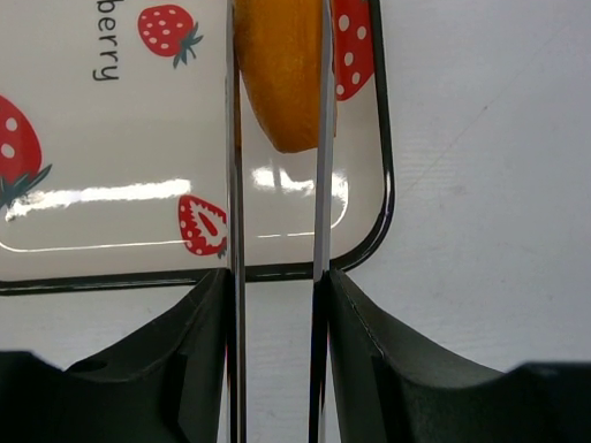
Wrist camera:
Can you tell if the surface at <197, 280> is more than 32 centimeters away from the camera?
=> no
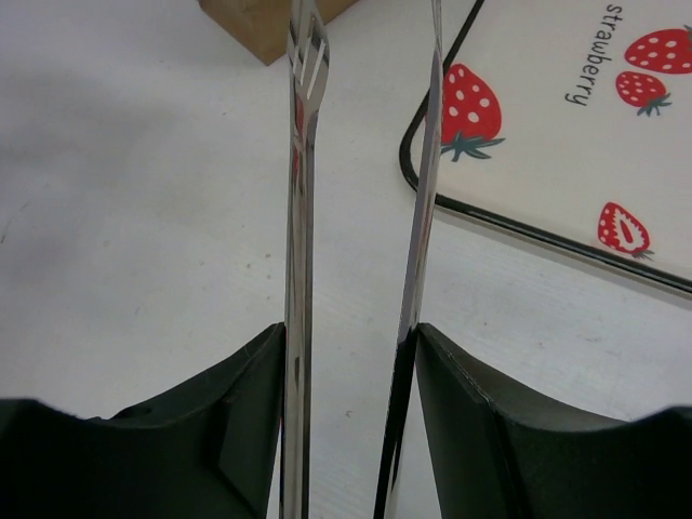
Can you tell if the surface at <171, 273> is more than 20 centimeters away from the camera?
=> yes
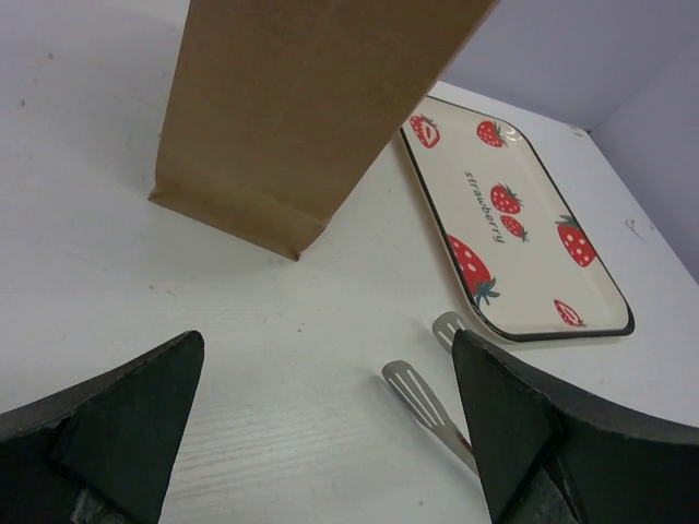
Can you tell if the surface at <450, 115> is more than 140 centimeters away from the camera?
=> no
